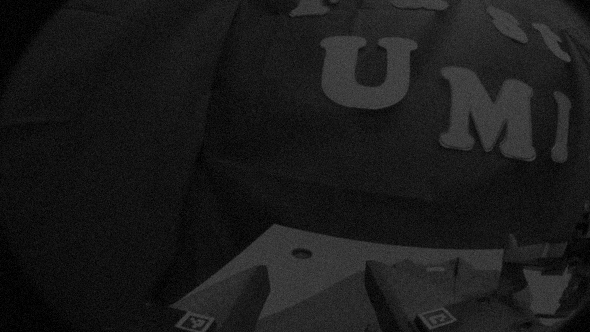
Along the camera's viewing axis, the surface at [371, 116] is 698 millimetres out.
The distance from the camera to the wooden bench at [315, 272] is 463 millimetres.
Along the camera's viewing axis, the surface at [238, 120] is 910 millimetres out.
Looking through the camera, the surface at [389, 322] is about 70 millimetres away.
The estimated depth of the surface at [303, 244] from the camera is 603 millimetres.
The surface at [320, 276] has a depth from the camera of 447 millimetres.
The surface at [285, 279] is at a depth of 428 millimetres.
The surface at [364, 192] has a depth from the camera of 722 millimetres.
